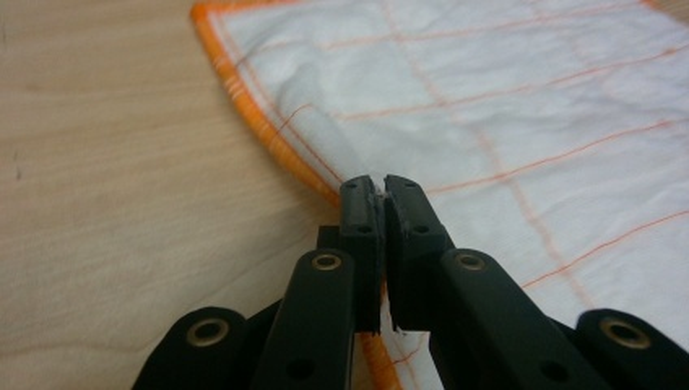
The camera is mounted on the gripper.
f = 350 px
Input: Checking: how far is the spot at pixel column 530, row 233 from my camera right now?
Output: ~14.1 centimetres
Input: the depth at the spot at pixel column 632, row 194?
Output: ~15.8 centimetres
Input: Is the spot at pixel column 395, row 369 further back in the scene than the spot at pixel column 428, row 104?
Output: No
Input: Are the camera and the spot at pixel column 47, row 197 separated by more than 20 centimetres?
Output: No
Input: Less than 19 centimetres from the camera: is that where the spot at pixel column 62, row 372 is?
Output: Yes
